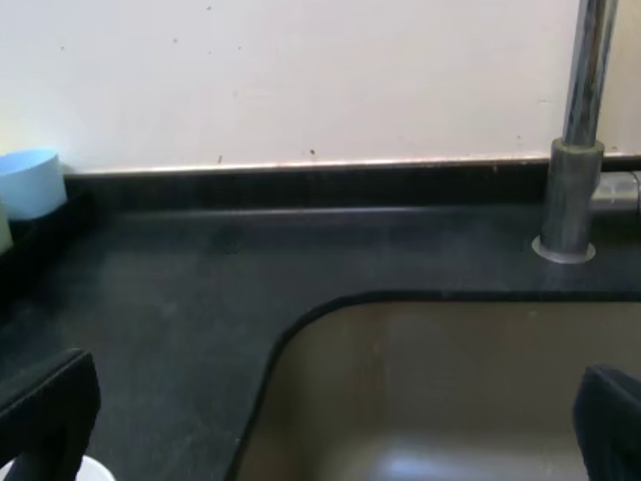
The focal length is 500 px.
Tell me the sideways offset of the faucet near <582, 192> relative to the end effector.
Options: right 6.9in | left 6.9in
right 6.9in
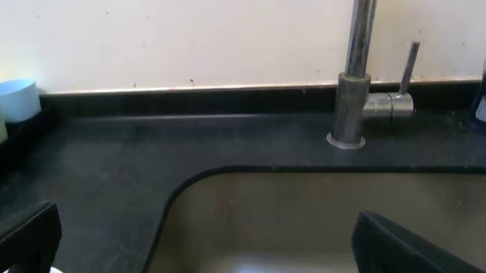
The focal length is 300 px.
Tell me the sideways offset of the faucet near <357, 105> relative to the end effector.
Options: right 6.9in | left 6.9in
right 6.9in
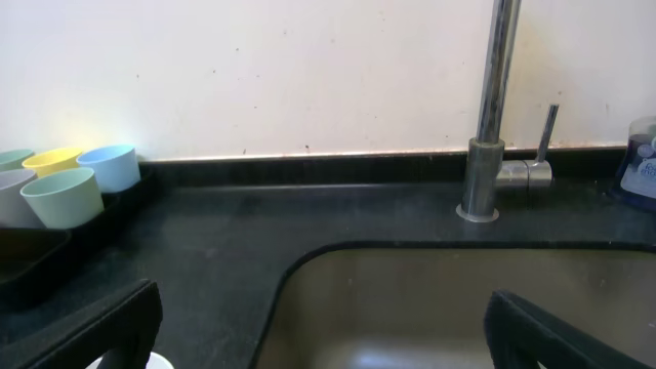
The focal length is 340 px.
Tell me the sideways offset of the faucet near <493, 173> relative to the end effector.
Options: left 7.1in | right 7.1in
right 7.1in
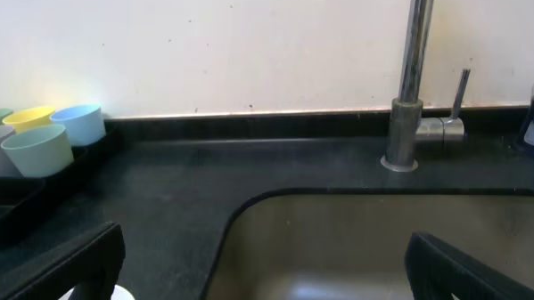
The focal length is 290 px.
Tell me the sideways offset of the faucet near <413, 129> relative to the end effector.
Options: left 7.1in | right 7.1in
right 7.1in
